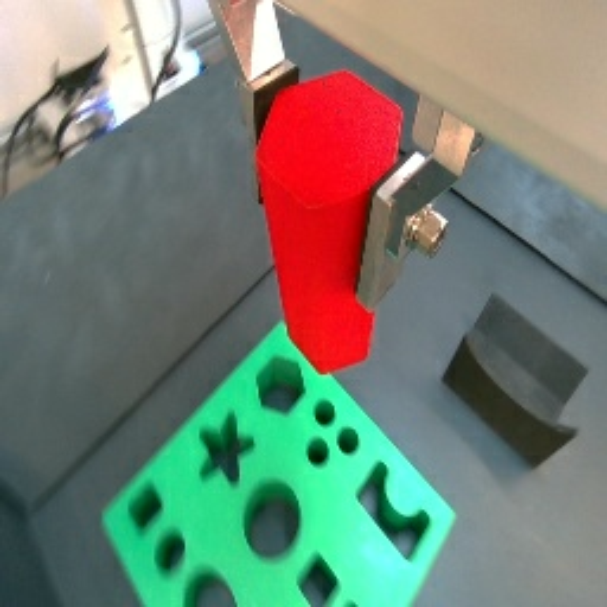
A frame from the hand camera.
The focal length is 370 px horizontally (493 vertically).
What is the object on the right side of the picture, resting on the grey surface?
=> A dark fixture with a curved edge
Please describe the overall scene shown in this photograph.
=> A metal gripper holds a long red hexagonal block above a green board with cut-out holes of various shapes. The board rests on a dark grey surface, with a dark fixture with a curved edge to its right. Some cables are visible in the background at the upper left.
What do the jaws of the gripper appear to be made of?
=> The jaws appear to be made of metal.
Determine whether the spot at (138, 250) or the spot at (136, 494) is closer to the camera.
=> the spot at (136, 494)
